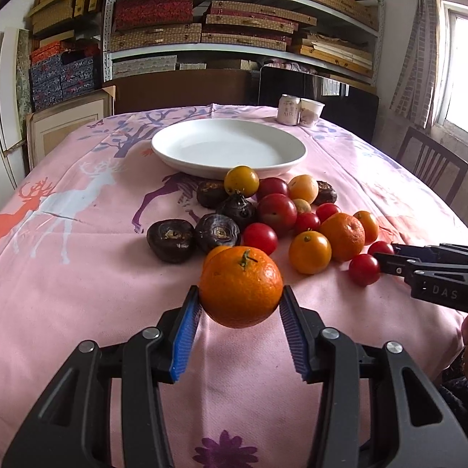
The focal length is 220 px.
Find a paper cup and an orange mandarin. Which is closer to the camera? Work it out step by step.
Paper cup: pixel (311, 111), depth: about 54.9 cm
Orange mandarin: pixel (241, 286), depth: about 9.1 cm
Depths: 9.1 < 54.9
Closer to the camera: orange mandarin
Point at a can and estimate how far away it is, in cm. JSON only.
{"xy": [287, 109], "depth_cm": 55.3}
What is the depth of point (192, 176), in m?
0.297
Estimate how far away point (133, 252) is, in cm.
18.8
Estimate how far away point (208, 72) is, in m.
1.025
